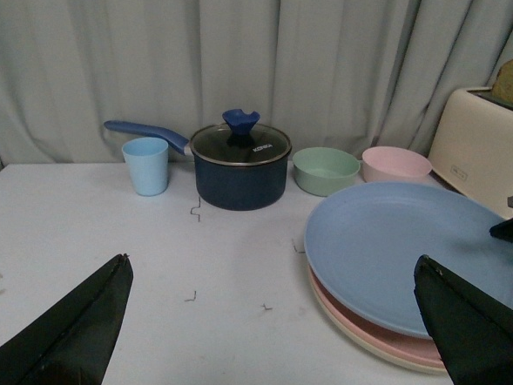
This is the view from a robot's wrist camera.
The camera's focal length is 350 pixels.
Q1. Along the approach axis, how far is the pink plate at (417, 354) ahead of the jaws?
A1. Roughly 12.3 cm

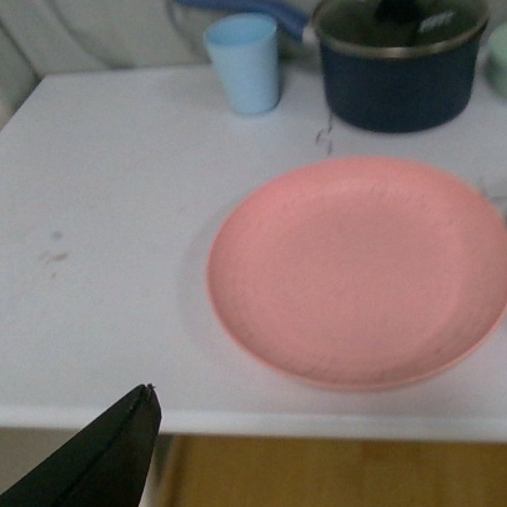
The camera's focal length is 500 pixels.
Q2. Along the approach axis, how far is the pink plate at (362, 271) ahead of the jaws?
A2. Roughly 28.0 cm

